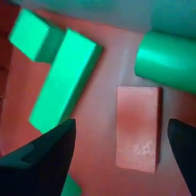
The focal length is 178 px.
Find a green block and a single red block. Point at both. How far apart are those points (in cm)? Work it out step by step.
Green block: at (65, 80), depth ≈ 14.4 cm
Single red block: at (138, 129), depth ≈ 12.2 cm
Offset in the image plane ≈ 6.6 cm
Depth offset = 14.4 − 12.2 = 2.2 cm
Distance = √(offset in the image plane² + depth offset²) = √(6.6² + 2.2²) = 7.0 cm
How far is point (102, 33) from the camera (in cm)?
14.1
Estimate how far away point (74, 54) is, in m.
0.139
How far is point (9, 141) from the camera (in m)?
0.192
